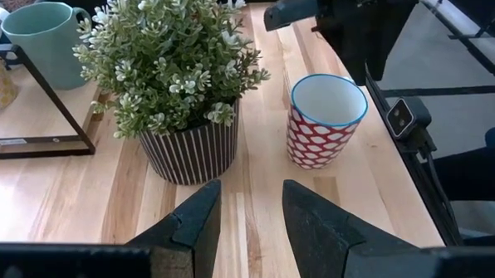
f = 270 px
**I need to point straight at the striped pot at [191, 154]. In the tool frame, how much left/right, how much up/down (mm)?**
It's 55 mm left and 57 mm down.

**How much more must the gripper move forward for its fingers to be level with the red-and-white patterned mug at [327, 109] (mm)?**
The red-and-white patterned mug at [327, 109]: 243 mm.

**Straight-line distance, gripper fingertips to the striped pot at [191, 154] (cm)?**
19.9 cm away.

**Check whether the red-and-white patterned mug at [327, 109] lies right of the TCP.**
Yes

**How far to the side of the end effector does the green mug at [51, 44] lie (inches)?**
Estimate: 9.7 in left.

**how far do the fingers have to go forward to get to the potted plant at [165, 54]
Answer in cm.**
13.8 cm ahead.

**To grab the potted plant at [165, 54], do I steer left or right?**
I'm going with left.

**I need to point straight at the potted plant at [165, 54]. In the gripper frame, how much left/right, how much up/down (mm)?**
Go 65 mm left and 50 mm up.

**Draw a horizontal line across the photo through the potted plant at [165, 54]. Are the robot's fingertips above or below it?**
The robot's fingertips appear below the potted plant at [165, 54] in the photo.

